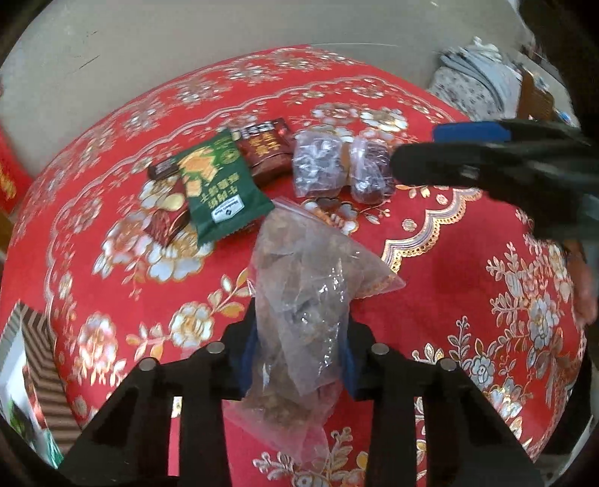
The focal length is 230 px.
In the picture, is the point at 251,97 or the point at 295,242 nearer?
the point at 295,242

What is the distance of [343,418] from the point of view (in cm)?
9.6

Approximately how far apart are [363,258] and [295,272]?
4.2cm

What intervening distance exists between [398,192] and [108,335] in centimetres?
24.8

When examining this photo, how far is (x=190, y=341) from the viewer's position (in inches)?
4.61

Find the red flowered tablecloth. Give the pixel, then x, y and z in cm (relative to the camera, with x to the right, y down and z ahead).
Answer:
(450, 270), at (10.7, 1.9, 13.8)

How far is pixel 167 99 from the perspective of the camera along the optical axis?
0.31 meters

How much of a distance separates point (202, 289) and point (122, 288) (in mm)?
70

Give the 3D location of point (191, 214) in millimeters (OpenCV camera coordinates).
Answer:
(-71, -20, 141)

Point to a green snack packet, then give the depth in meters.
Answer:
(213, 187), 0.146 meters

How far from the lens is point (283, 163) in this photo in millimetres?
165

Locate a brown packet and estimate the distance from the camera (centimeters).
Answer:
[265, 149], 16.3 centimeters

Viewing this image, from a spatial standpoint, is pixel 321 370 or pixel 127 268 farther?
pixel 127 268

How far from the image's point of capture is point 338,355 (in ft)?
0.27

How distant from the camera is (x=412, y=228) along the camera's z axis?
0.512ft

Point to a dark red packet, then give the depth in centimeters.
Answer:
(167,221), 15.1 centimeters

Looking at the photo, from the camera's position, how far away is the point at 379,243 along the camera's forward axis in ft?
0.49

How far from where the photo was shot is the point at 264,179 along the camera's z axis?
6.61 inches

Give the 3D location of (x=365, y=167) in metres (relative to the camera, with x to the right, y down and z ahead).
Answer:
(0.043, -0.050, 0.142)

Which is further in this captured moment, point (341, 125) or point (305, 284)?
point (341, 125)

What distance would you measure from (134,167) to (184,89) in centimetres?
23.1
